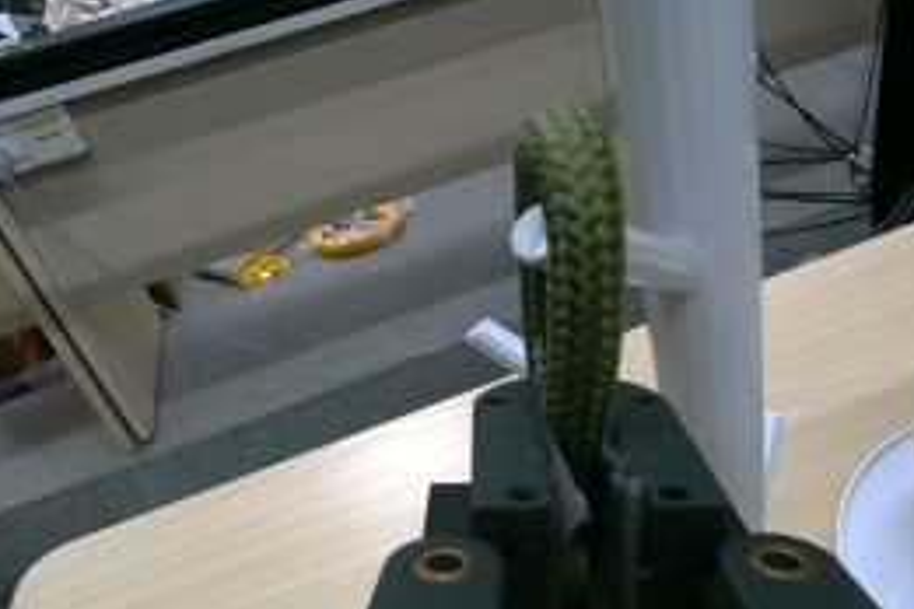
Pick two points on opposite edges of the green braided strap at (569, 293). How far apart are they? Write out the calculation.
Physical size ~ 4.1 cm
Endpoints: (569, 106), (569, 467)
Size in pixels = 467 - 106 = 361 px
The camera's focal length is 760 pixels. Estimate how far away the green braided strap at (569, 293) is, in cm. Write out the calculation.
Distance = focal length * physical size / size in pixels = 760 * 4.1 / 361 = 8.6 cm
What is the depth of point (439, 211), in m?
2.29
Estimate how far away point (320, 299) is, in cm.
197.9
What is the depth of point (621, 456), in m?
0.09
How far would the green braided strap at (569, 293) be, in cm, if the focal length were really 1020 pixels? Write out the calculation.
Distance = focal length * physical size / size in pixels = 1020 * 4.1 / 361 = 11.6 cm
